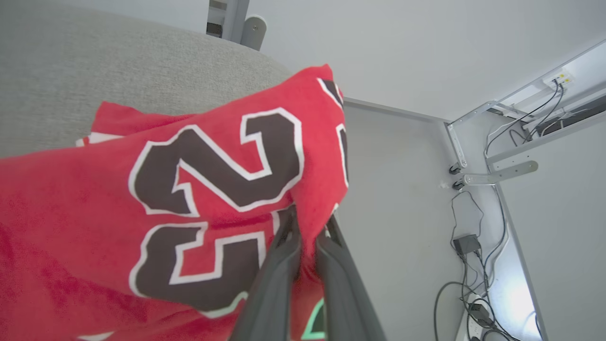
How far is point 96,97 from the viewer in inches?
8.21

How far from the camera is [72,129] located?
188 mm

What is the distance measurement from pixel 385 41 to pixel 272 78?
43.0cm

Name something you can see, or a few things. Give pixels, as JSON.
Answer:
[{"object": "garment", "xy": [189, 189]}]

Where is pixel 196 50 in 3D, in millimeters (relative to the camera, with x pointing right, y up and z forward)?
(-132, 148, 289)

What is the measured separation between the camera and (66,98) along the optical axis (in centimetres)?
19.6

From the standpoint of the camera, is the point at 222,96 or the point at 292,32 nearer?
the point at 222,96

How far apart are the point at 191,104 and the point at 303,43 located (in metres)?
0.42

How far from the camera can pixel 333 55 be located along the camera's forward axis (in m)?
0.63

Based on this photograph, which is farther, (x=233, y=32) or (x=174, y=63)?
(x=233, y=32)

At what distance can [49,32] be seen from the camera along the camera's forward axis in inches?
8.42

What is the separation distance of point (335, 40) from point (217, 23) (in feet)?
0.95

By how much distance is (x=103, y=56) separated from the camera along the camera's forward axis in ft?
0.75

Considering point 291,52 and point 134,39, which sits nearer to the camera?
point 134,39

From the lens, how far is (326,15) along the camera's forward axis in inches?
20.34

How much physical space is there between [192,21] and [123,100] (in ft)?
0.81

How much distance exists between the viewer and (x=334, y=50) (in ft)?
2.01

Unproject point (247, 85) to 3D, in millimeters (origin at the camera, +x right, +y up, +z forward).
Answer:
(-71, 109, 304)
